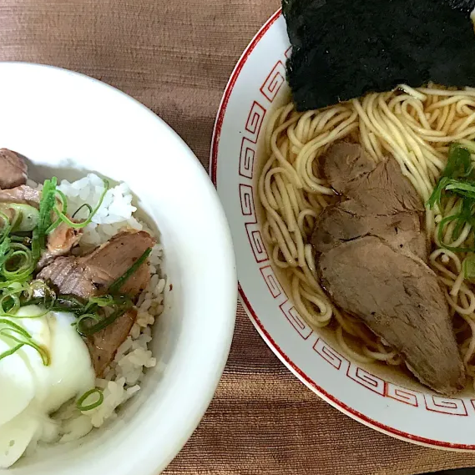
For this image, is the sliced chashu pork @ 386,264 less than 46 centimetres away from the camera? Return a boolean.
True
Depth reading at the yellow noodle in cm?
34.5
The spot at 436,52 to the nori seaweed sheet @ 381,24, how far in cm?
3.3
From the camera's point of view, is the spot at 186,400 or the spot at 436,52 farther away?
spot at 436,52
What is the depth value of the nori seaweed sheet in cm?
32.8
